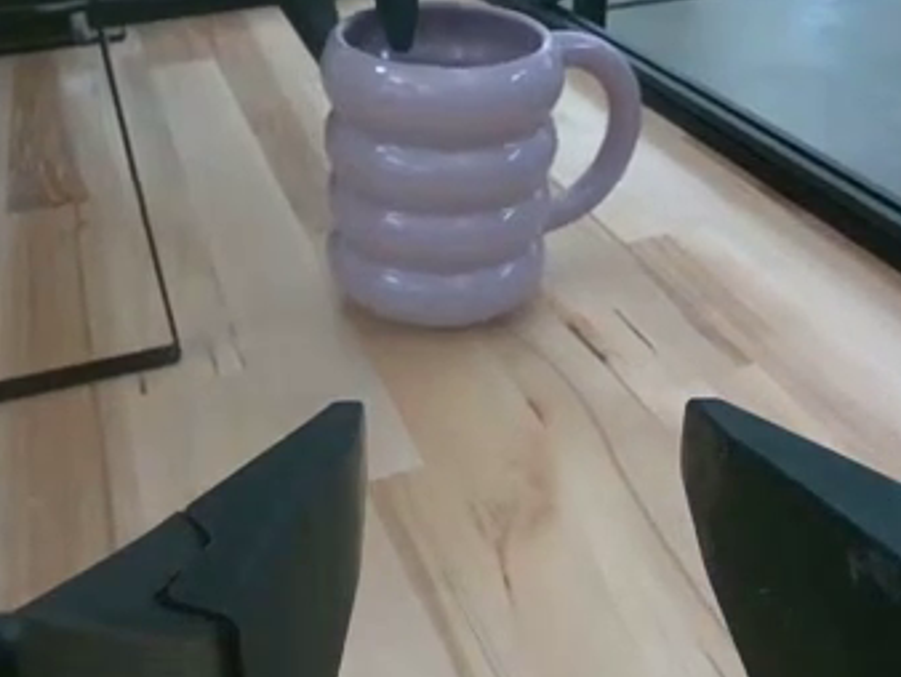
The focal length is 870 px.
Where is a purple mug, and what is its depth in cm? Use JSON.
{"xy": [443, 134], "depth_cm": 28.5}
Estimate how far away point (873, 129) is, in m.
2.486
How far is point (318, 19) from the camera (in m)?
0.333
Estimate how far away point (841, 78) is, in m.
2.789
